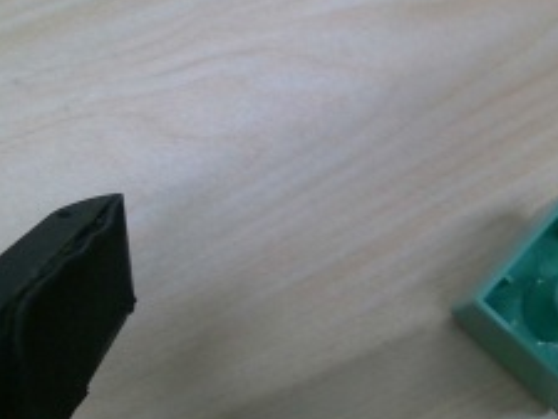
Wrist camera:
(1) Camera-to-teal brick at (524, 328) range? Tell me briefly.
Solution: The camera is 9.5 centimetres from the teal brick at (524, 328).
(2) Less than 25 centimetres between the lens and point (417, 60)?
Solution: Yes
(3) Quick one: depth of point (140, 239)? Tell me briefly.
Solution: It's about 12.5 centimetres away.
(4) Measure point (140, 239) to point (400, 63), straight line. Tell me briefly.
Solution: About 7.7 centimetres apart.
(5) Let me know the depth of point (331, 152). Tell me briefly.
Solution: Around 12.8 centimetres.
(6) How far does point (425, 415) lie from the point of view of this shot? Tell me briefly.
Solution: 11.1 centimetres from the camera.
